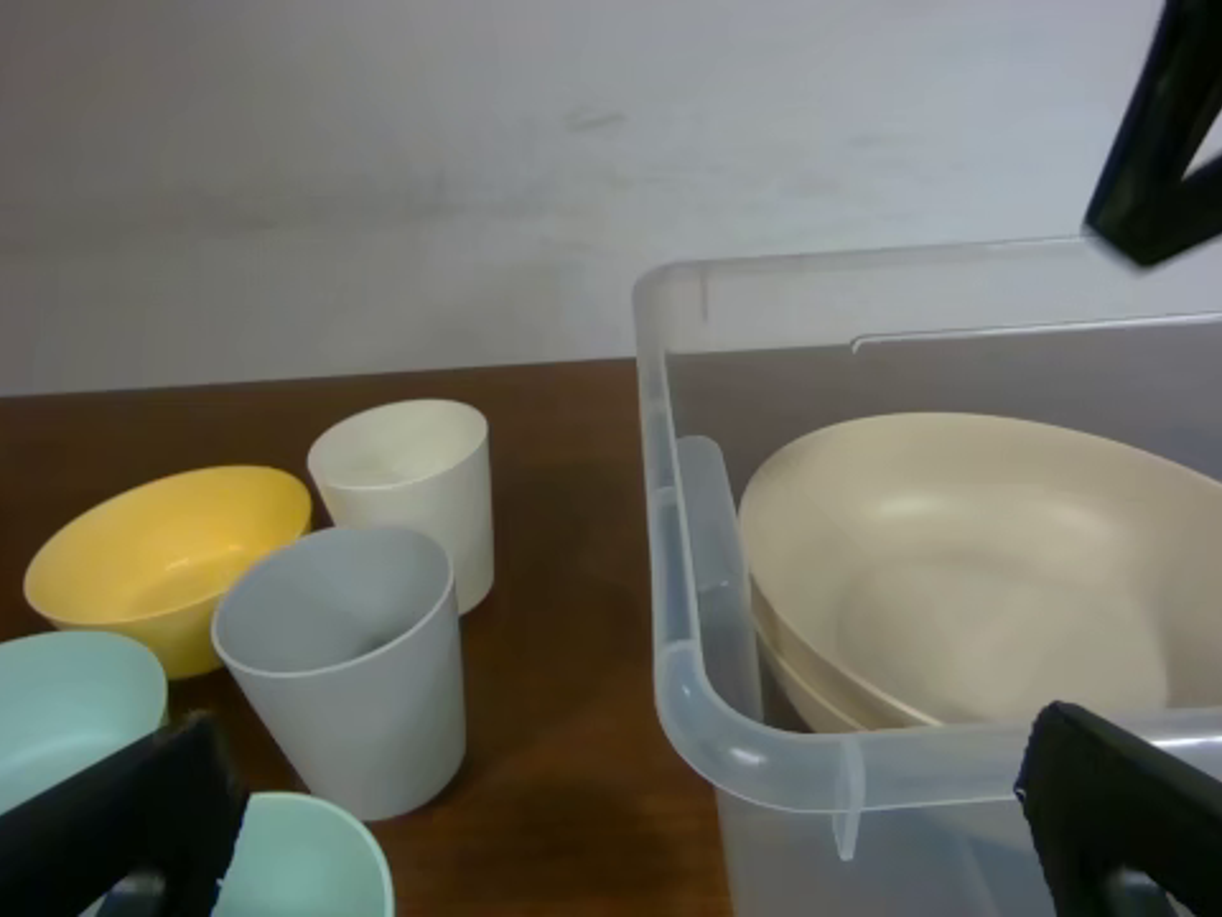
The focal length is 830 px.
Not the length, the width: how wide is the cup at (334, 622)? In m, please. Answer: 0.067m
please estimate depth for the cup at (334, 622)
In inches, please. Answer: 11.8in
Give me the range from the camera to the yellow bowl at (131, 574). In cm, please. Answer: 39.7cm
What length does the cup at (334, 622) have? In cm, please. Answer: 10.1cm
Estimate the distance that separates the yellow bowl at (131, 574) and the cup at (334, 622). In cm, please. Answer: 16.8cm
